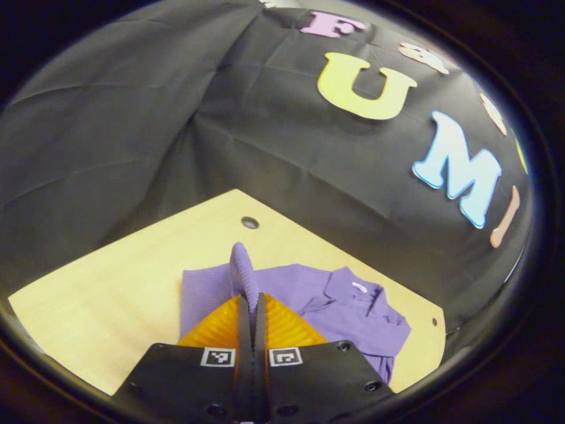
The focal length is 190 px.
**Find the distance between the spot at 367,258 and the camera. Use cm.**
63.8

**Is the camera more than 12 centimetres away from the spot at 113,249? Return a boolean.**
true

**farther from camera: the spot at 203,233 than the spot at 303,138? Return a boolean.**
false

